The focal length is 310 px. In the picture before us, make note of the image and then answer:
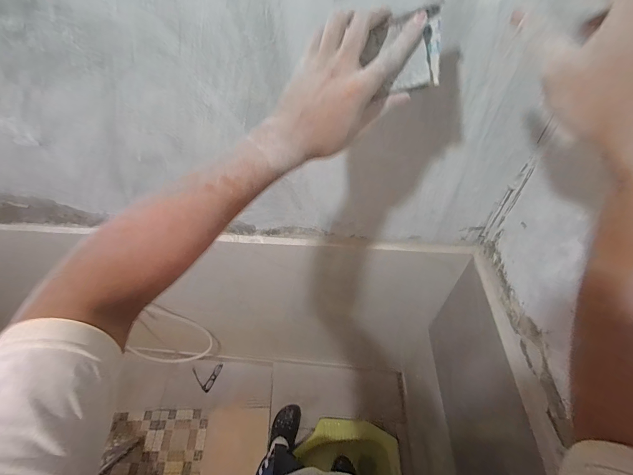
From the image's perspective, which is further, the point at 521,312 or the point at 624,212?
the point at 521,312

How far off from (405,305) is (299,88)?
1289mm

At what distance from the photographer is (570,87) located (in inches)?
8.27

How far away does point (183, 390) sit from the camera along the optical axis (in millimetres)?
1538

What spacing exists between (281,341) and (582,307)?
4.797ft

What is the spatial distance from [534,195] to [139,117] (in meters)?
0.63

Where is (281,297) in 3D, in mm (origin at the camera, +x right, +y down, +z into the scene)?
(-179, 308, 1575)

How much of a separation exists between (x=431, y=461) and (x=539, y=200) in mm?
1223

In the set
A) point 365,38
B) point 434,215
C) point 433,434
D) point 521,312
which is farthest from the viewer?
point 433,434

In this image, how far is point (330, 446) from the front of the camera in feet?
4.24

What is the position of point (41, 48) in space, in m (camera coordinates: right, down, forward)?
(-0.374, -0.257, 0.415)

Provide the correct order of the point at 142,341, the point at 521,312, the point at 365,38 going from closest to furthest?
the point at 365,38 → the point at 521,312 → the point at 142,341

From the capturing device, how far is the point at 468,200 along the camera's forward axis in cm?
55.1

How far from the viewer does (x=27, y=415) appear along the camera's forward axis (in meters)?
0.19

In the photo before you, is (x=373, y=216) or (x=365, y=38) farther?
(x=373, y=216)

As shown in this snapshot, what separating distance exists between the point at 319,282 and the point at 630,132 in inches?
54.72

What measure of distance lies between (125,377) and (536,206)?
5.889 ft

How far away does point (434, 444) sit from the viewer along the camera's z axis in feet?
4.02

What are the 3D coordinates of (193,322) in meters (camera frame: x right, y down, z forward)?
(-0.623, 0.429, 1.547)

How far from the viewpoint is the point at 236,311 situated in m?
1.57

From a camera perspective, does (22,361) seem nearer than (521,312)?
Yes

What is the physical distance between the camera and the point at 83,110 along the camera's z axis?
1.604 feet

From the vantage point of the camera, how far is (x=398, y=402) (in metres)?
1.37
